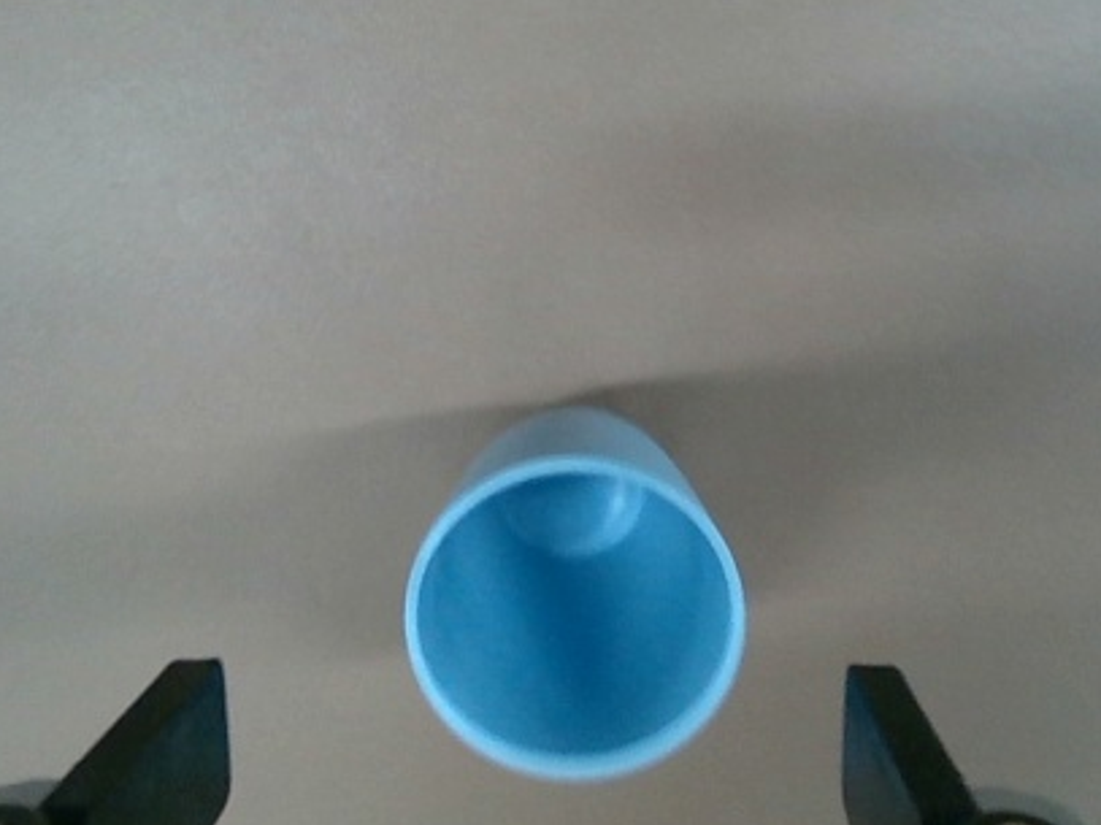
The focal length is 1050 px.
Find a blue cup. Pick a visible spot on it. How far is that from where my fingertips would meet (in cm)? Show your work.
Where the fingertips would meet: pixel (535, 727), depth ≈ 16.4 cm
Blue cup: pixel (577, 588), depth ≈ 32.6 cm
Ahead = object depth - fingertip depth = 32.6 - 16.4 = 16.2 cm
Right of the fingertips ≈ 0.3 cm
Down from the fingertips ≈ 1.8 cm
Total distance = √(ahead² + right² + down²) = √(16.2² + 0.3² + 1.8²) = 16.3 cm
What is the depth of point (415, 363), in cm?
33.7
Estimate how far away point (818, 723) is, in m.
0.36
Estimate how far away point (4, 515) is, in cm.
33.9
